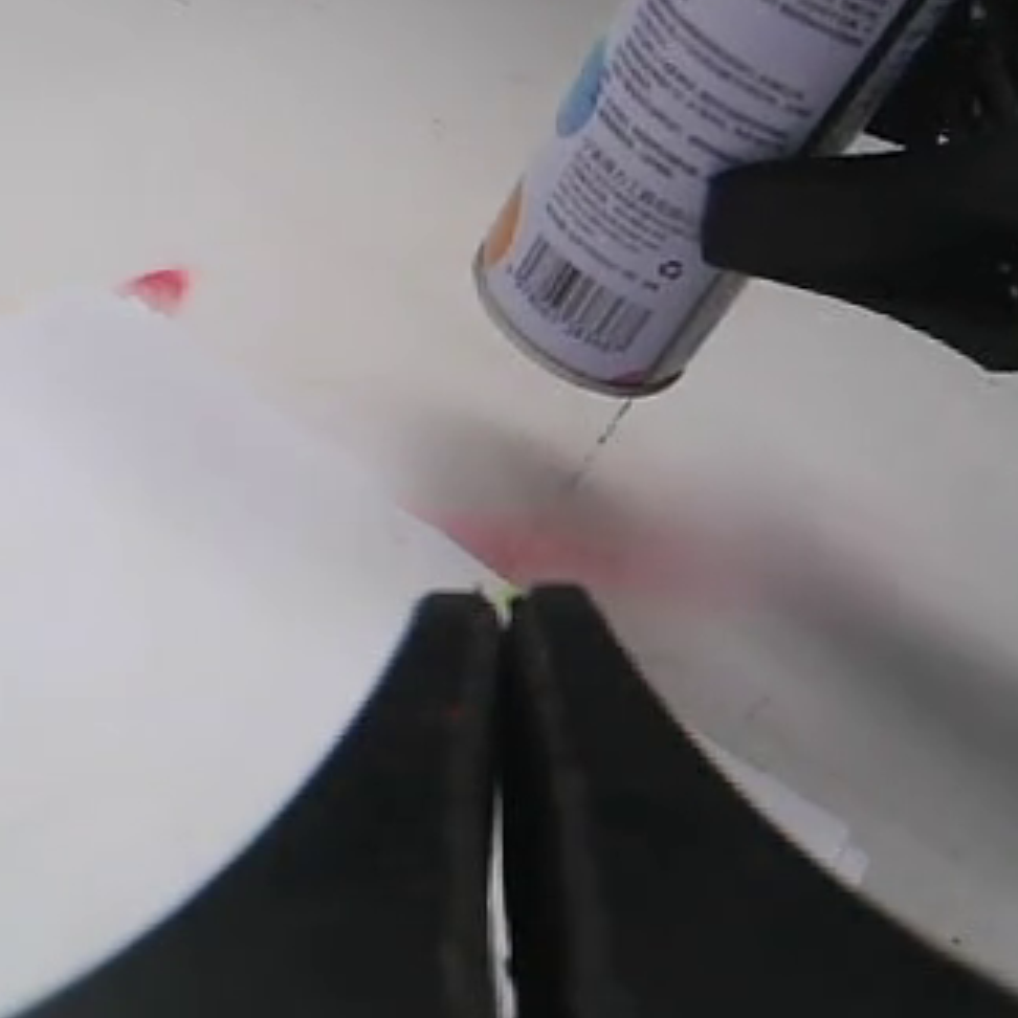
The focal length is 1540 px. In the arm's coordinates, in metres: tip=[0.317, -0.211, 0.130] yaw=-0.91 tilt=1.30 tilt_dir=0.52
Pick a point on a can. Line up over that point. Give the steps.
Can: pixel (702, 80)
Where the gripper would land: below the picture
Offset right in the picture ≈ 0.055 m
Offset up in the picture ≈ 0.194 m
Picture right, in the arm's axes = (cos(yaw), sin(yaw)) = (cos(-0.91), sin(-0.91)) = (0.614, -0.790)
Picture up, in the arm's axes = (-sin(yaw), cos(yaw)) = (0.790, 0.614)
Move = offset right × picture right + offset up × picture up = 0.055 × (0.614, -0.790) + 0.194 × (0.790, 0.614) = (0.187, 0.076) m
Goal = tip + move = (0.317, -0.211) + (0.187, 0.076) = (0.504, -0.135) m
Distance to move = √(0.187² + 0.076²) = 0.202 m
Lined up already (within 0.02 m)? 0.202 ≥ 0.02, so no
